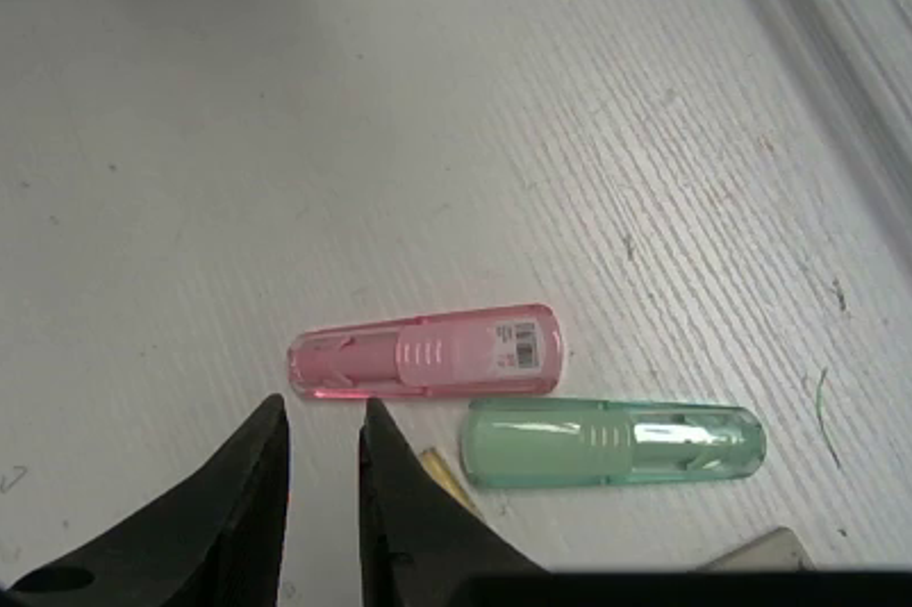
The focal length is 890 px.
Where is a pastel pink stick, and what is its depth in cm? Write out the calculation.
Position in the image: (428, 353)
Edges: (287, 363), (561, 347)
Apparent size = √((561 − 287)² + (363 − 347)²) = 274 px
Real size ≈ 8.6 cm
Depth = focal length × real size ÷ apparent size = 890 × 8.6 ÷ 274 = 27.9 cm
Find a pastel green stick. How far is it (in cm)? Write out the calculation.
Position in the image: (608, 439)
Edges: (460, 444), (765, 444)
Apparent size = 765 − 460 = 305 px
Real size ≈ 8.6 cm
Depth = focal length × real size ÷ apparent size = 890 × 8.6 ÷ 305 = 25.1 cm
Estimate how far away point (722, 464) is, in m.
0.251
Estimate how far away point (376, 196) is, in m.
0.292
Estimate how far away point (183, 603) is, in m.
0.069
